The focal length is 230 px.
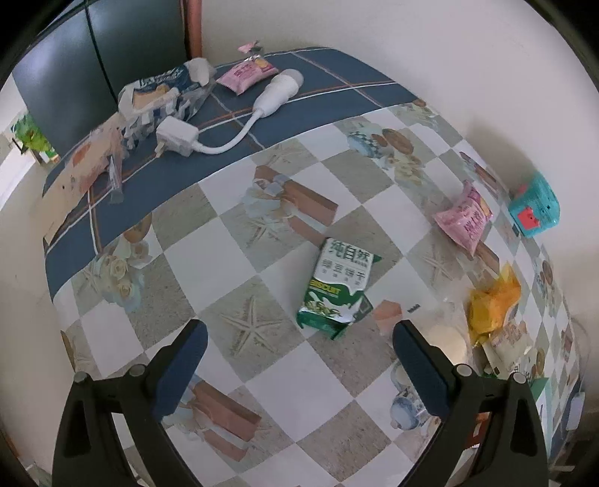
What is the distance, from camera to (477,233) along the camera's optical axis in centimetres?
19.6

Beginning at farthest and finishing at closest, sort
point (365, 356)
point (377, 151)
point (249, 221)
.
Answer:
1. point (377, 151)
2. point (249, 221)
3. point (365, 356)

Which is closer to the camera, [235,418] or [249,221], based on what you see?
[235,418]

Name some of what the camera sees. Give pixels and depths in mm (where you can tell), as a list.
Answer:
- orange pack [493, 304]: 160 mm
- cord [178, 136]
- pink pack [464, 219]: 197 mm
- opened blue snack bag [164, 91]: 222 mm

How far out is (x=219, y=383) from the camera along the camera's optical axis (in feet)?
0.51

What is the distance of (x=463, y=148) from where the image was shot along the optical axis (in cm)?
30.0

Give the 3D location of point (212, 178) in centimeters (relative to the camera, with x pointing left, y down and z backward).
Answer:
(8.8, -8.1, -21.5)

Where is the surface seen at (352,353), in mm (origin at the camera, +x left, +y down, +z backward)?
(-44, 79, -174)

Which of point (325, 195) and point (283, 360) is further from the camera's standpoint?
point (325, 195)

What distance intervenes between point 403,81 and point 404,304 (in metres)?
0.46

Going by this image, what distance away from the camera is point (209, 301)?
17.5 cm

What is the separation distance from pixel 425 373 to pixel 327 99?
359 mm

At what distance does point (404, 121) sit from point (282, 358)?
37.2 cm

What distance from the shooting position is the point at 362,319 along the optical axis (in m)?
0.18

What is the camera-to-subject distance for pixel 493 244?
23.6 cm

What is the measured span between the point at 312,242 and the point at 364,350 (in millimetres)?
104

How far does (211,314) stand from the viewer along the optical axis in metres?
0.17

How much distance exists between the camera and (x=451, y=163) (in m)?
0.28
